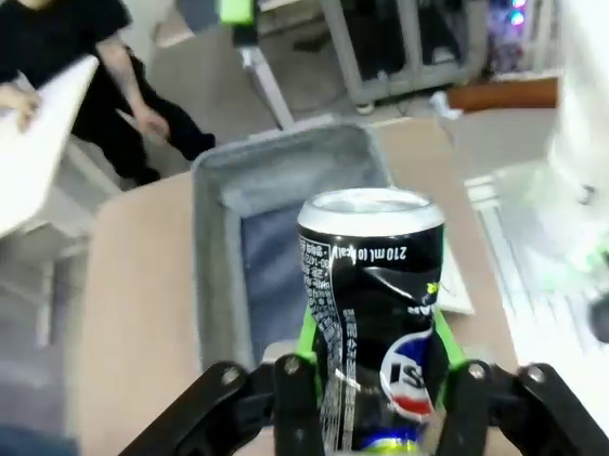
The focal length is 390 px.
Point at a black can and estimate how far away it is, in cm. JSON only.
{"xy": [372, 242], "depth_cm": 11.0}
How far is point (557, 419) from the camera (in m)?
0.085
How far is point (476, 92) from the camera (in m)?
1.568
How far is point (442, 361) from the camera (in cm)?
12.0
